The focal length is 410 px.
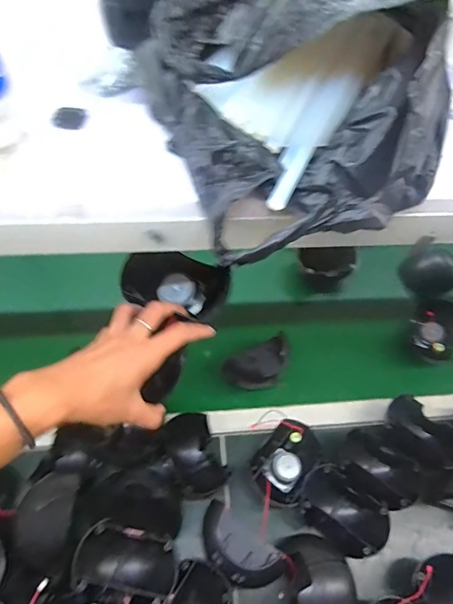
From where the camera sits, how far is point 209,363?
0.908 metres

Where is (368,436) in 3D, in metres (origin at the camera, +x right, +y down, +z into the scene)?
(0.229, 0.218, 0.670)

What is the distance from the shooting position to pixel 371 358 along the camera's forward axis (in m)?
0.888

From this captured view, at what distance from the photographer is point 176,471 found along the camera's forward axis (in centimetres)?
62.8

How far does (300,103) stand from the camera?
373 millimetres

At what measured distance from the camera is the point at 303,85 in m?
0.385

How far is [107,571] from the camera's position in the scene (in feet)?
1.878

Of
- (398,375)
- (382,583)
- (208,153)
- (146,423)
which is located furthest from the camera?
(398,375)

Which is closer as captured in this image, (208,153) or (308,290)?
(208,153)

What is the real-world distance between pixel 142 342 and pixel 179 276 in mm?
112

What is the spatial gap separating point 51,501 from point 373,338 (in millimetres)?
667

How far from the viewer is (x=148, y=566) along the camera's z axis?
56.7 cm

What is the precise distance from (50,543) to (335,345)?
622 mm

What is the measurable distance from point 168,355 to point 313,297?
570 mm

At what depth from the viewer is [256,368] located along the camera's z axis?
28.70 inches

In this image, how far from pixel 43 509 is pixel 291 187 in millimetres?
516

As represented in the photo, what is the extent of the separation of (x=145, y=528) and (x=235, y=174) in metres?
0.534

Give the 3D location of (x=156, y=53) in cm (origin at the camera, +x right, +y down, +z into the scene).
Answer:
(-6.0, -21.2, 35.3)

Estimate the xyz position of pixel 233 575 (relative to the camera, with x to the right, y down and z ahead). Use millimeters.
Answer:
(9, 359, 544)

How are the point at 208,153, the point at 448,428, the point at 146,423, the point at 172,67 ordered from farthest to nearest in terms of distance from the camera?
the point at 448,428 > the point at 146,423 > the point at 172,67 > the point at 208,153

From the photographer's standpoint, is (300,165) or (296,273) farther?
(296,273)

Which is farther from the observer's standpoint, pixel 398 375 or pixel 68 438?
pixel 398 375

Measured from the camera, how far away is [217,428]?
0.709 meters
